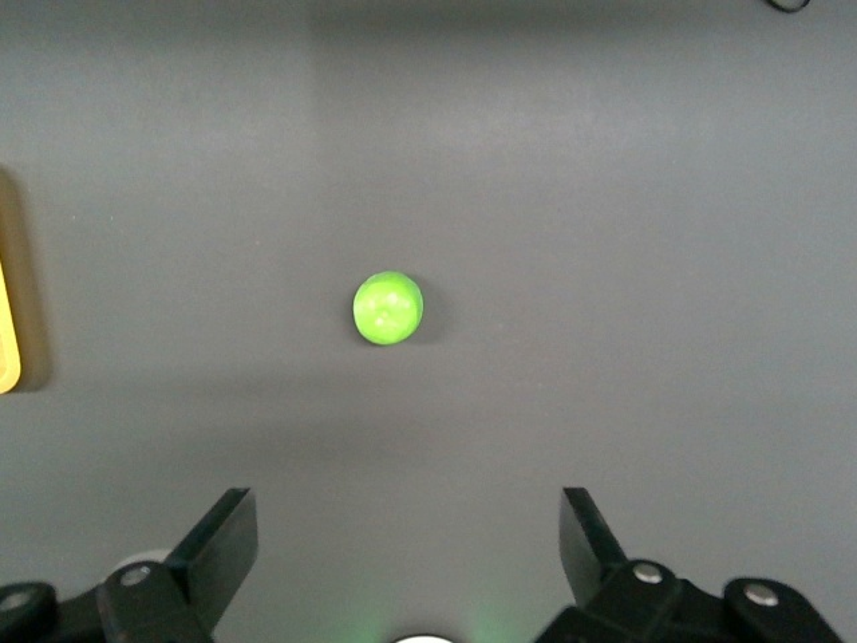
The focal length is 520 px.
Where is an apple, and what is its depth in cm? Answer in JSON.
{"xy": [390, 308], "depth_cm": 53.1}
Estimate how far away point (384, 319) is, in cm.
53.2
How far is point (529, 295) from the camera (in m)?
0.596
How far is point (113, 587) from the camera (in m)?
0.103
